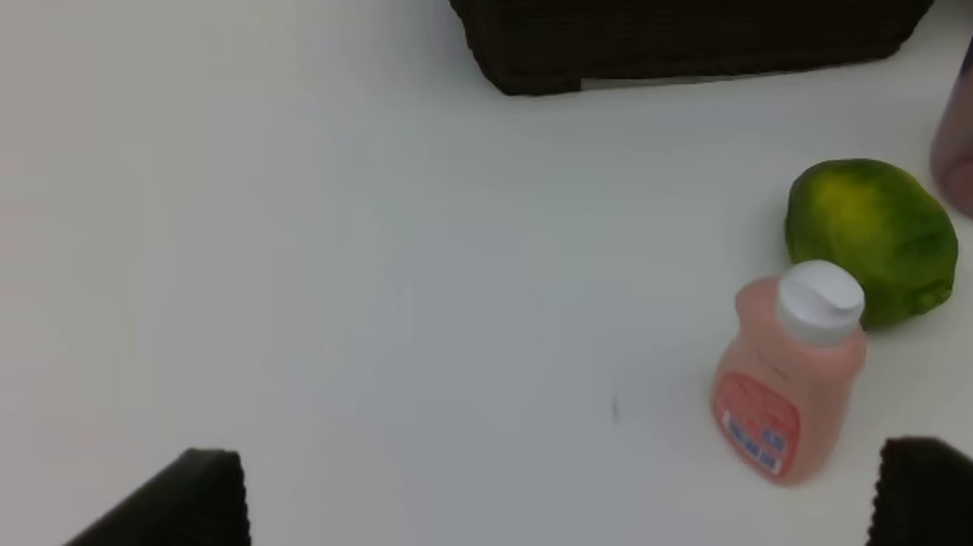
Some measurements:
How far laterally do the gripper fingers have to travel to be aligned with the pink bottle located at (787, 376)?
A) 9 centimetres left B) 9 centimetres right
B

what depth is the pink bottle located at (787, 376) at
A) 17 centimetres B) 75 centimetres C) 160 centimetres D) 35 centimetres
D

